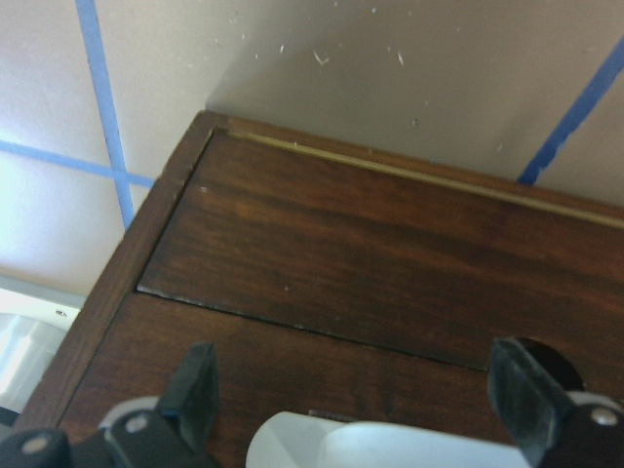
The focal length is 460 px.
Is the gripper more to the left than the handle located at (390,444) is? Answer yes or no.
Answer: yes
